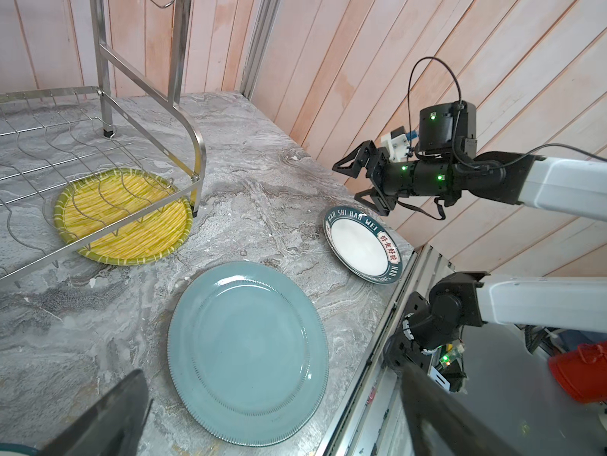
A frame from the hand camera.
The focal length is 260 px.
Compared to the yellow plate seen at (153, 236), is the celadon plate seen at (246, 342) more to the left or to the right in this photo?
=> right
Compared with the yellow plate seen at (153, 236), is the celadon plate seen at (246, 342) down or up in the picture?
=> down
